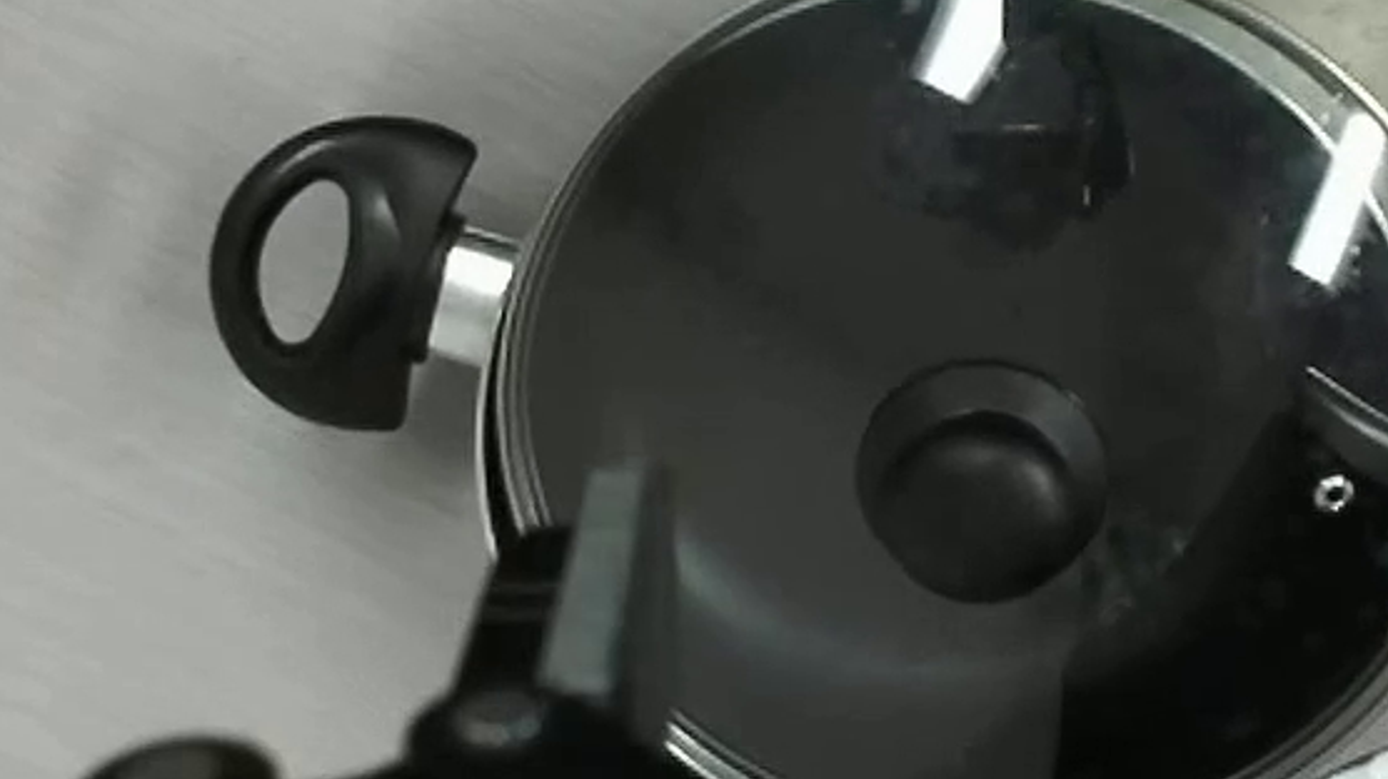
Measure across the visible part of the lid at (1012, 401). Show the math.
Real size ~ 24.2 cm
Edges: (733, 21), (1288, 775)
Size in pixels = sqrt((1288 - 733)**2 + (775 - 21)**2) = 936 px
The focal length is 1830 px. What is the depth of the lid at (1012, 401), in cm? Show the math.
Distance = focal length * real size / size in pixels = 1830 * 24.2 / 936 = 47.3 cm
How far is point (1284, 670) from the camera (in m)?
0.48
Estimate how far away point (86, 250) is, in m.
0.56
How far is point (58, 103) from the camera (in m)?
0.55
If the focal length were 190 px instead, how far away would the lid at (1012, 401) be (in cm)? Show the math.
Distance = focal length * real size / size in pixels = 190 * 24.2 / 936 = 4.9 cm
